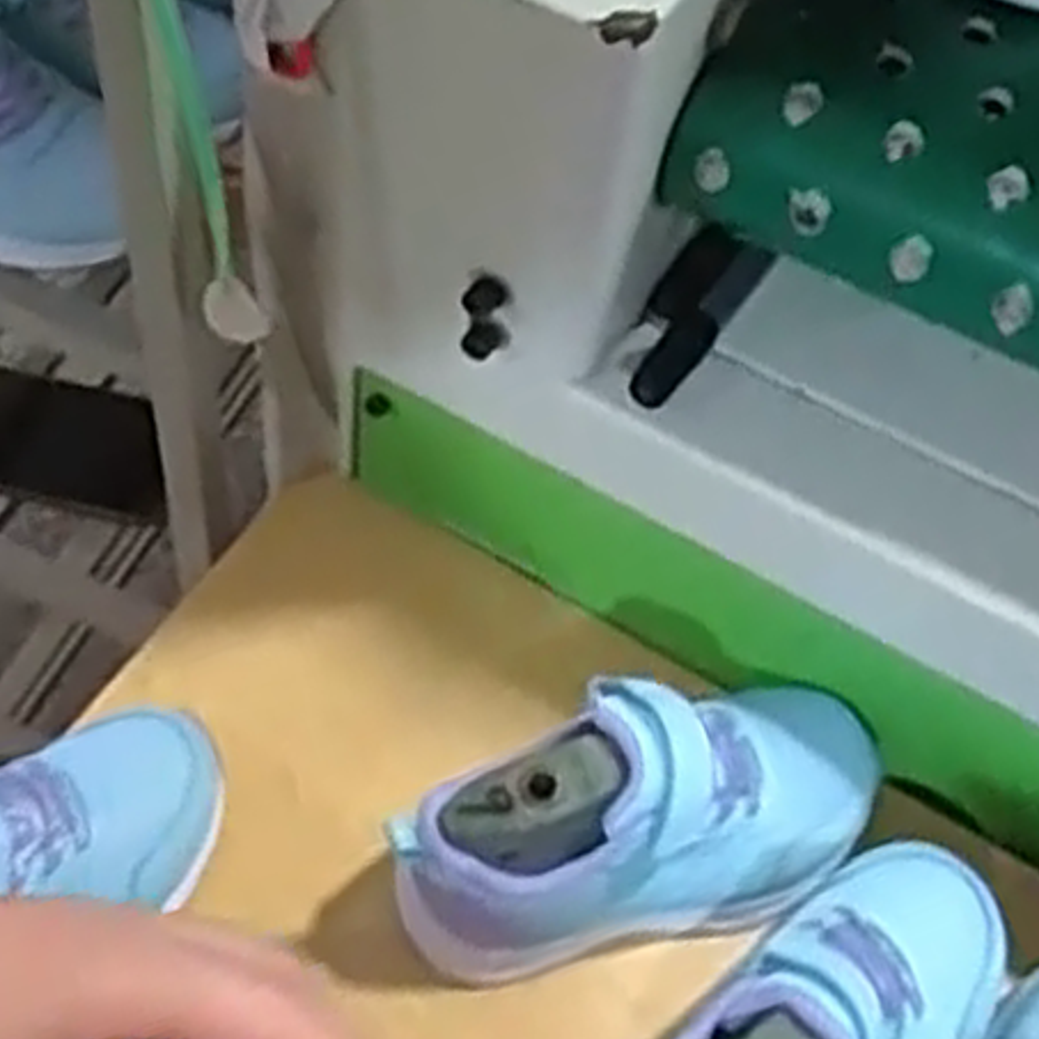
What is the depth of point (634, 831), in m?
0.554
